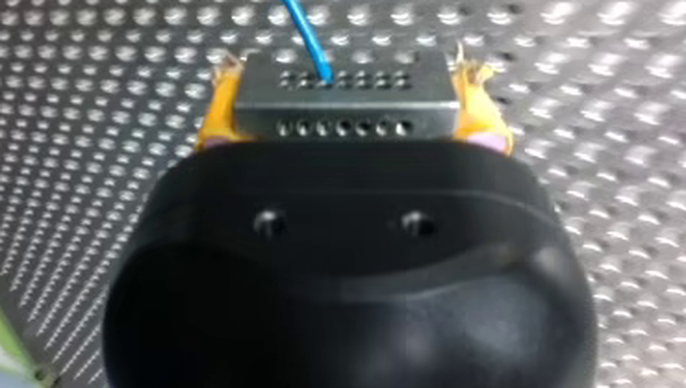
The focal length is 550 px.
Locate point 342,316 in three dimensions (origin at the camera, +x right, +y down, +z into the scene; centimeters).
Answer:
(0.0, 1.4, 6.6)

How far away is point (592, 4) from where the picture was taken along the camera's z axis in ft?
0.695

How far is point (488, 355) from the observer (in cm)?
6.9

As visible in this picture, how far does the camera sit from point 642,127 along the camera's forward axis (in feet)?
0.758

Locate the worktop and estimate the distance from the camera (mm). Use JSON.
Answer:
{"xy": [599, 244], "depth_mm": 270}

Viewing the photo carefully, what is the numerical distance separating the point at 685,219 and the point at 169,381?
0.806 ft

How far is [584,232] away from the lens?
10.61 inches

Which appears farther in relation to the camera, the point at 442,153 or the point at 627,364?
the point at 627,364

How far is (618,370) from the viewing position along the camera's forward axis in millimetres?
311

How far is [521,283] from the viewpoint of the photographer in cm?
7.2

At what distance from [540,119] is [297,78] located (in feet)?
0.498

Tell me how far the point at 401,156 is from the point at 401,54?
6.76 inches

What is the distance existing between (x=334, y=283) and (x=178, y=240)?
2.2 centimetres

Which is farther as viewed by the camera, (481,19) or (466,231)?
(481,19)

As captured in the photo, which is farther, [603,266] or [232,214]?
[603,266]

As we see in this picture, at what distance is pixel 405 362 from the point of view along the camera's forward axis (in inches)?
2.60

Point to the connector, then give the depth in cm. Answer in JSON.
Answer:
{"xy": [345, 110], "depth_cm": 11.8}

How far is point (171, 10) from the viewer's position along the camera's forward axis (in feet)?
0.913

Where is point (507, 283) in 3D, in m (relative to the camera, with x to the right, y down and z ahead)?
(0.021, 0.011, 0.071)
